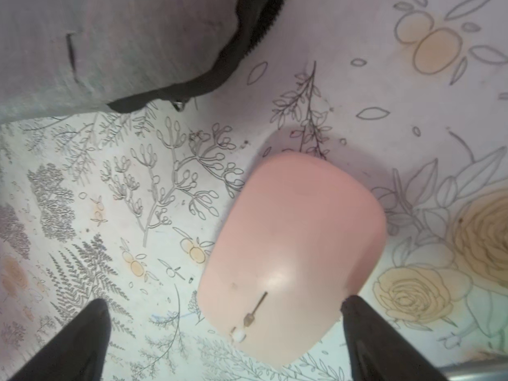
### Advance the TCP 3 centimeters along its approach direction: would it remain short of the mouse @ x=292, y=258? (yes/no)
No.

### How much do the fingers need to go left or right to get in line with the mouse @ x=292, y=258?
2.5 centimeters right.

